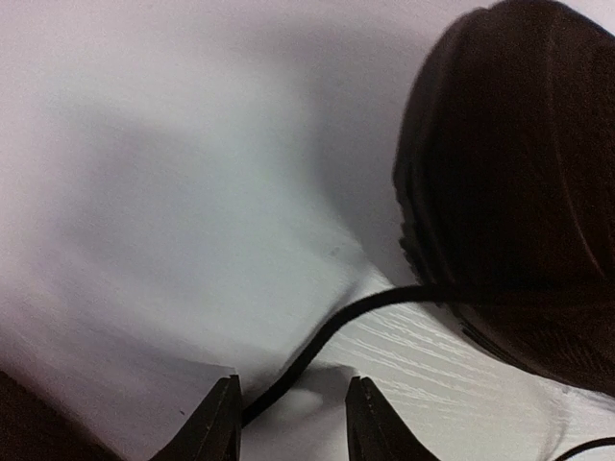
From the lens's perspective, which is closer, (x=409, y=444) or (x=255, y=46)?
(x=409, y=444)

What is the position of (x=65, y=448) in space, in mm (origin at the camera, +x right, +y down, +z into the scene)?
(-99, 94, 91)

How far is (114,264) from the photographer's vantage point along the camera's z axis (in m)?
0.090

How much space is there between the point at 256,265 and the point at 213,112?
0.046m

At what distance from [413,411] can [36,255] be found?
0.465 ft

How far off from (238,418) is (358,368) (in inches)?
1.60

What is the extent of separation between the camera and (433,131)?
5.1 cm

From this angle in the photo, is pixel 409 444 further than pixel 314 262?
No

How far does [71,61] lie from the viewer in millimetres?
88

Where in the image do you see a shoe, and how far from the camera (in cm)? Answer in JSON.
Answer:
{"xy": [508, 192], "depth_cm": 4.2}

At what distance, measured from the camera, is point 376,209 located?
9.2 cm

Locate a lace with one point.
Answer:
[332,327]

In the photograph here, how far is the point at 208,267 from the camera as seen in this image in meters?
0.091

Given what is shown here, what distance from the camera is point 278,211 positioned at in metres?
0.091

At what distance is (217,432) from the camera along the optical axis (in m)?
0.067

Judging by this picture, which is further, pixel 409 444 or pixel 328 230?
pixel 328 230

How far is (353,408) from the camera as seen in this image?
0.281ft

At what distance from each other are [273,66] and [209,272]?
6.4 cm

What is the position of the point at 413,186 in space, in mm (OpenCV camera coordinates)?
(23, -8, 62)
